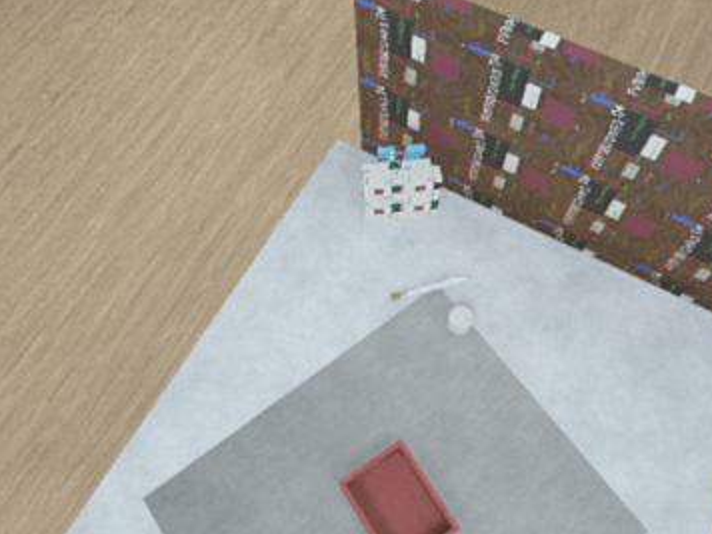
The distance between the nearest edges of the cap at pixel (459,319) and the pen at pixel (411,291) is 3.9 centimeters.
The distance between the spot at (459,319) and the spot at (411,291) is 7.9 centimeters.
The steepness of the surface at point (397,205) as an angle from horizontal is 90°.
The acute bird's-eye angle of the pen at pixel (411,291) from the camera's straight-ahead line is 79°.
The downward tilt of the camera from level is 66°.
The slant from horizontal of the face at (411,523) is 0°.
